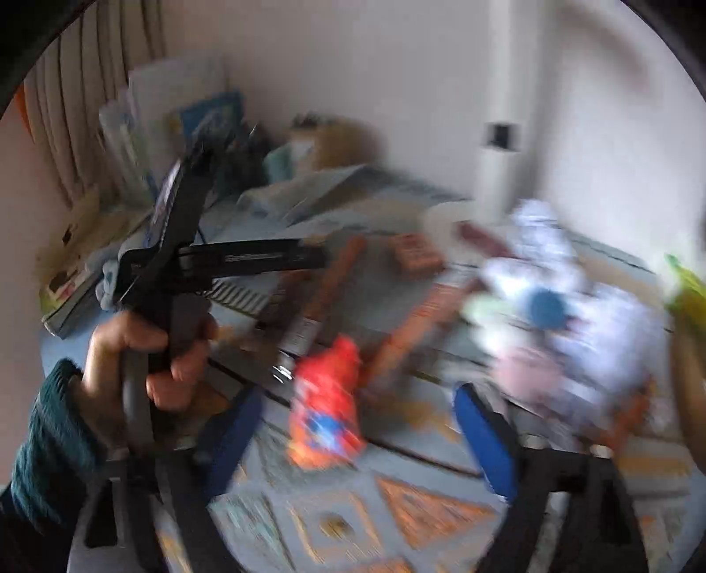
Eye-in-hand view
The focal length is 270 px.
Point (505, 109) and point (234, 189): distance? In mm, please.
481 mm

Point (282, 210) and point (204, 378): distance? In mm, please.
238 mm

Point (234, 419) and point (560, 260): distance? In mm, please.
245 mm

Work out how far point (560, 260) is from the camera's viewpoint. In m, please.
0.18 m

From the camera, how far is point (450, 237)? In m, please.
0.28 m

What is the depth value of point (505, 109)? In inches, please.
8 in

